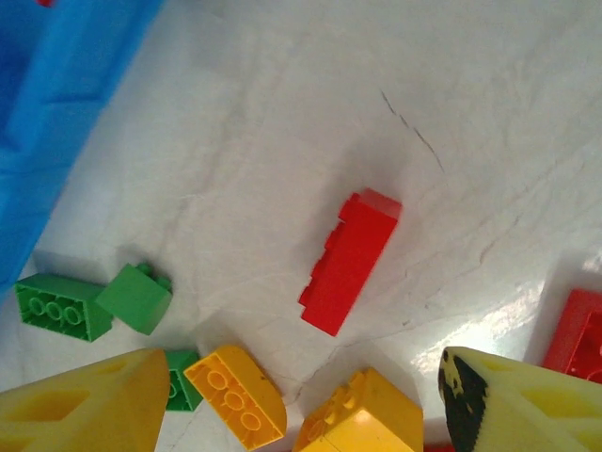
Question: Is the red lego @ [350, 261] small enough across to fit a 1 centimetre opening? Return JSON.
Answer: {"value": false}

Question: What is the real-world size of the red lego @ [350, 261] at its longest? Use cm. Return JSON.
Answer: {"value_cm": 7}

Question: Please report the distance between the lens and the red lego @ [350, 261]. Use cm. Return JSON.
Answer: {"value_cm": 16}

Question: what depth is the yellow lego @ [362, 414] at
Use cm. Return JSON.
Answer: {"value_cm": 18}

